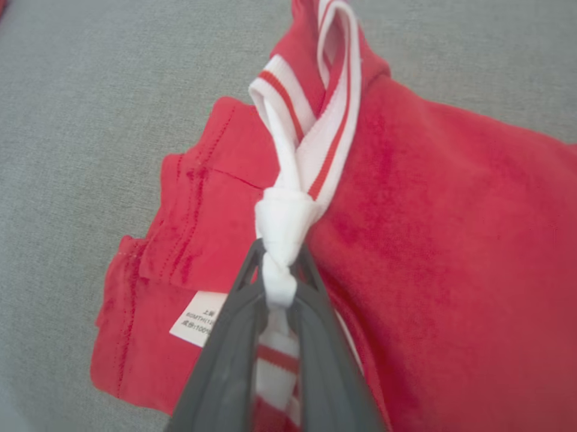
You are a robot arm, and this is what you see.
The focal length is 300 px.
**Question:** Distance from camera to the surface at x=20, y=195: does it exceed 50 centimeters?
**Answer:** nope

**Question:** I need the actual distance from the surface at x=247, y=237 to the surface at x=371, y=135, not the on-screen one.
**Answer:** around 7.4 centimeters

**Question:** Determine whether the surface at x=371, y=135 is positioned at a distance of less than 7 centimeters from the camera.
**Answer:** nope

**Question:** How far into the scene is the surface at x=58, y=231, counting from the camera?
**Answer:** around 20.4 centimeters

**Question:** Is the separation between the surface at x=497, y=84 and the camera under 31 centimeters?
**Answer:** yep

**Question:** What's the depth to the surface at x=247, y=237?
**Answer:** around 14.5 centimeters

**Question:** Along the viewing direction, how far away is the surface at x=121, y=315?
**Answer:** around 15.9 centimeters

